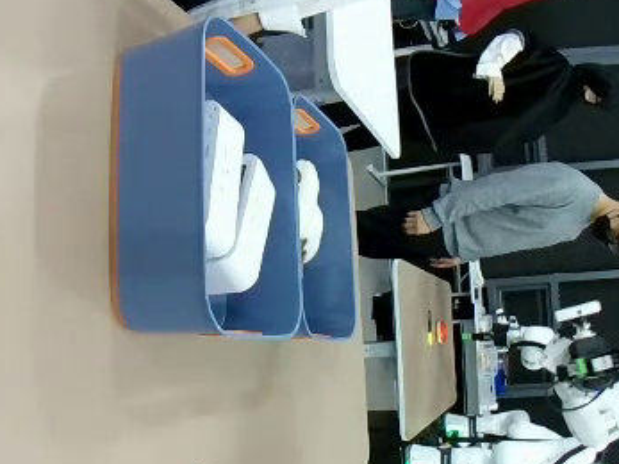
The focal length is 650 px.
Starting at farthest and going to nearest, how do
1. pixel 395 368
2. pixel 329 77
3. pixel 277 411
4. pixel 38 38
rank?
1. pixel 395 368
2. pixel 329 77
3. pixel 277 411
4. pixel 38 38

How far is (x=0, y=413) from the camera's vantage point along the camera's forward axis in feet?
1.249

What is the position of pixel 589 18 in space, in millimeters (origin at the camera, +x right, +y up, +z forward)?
(1981, 1605, 4237)

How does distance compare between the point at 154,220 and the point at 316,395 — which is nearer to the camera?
the point at 154,220

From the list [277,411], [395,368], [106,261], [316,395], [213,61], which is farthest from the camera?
[395,368]

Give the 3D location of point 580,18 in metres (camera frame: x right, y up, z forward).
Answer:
(1.921, 1.605, 4.265)

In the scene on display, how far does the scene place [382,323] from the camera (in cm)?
232.7

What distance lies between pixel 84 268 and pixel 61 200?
57 millimetres

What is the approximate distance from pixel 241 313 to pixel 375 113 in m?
1.028

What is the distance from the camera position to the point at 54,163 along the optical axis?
468 mm

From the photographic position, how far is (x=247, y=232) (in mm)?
582

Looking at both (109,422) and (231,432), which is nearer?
(109,422)

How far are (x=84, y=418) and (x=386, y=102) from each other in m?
1.407

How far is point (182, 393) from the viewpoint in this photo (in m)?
0.597

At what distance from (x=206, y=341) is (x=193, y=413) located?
0.077m

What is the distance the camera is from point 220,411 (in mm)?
655

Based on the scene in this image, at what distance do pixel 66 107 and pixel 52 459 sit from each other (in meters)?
0.266

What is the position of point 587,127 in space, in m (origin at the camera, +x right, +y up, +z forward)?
(1.880, 0.755, 4.117)

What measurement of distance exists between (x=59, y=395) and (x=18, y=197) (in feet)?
0.474

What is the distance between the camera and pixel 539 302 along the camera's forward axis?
13.563 ft

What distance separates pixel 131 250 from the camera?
1.679 ft

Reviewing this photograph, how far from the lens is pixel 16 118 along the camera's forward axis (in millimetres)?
432

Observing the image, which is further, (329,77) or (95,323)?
(329,77)
